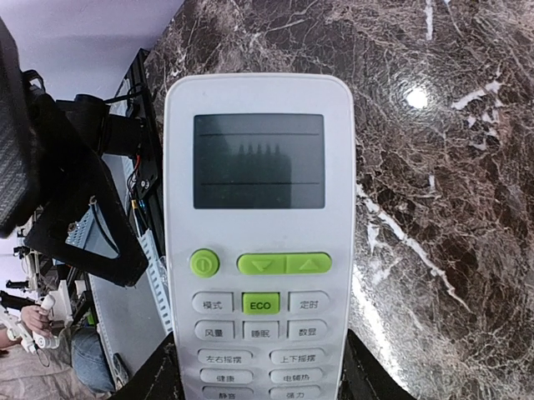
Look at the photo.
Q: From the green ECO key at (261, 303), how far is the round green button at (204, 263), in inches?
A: ~0.8 inches.
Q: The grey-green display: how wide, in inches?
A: ~1.4 inches.
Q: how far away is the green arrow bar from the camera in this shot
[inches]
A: ~3.0 inches.
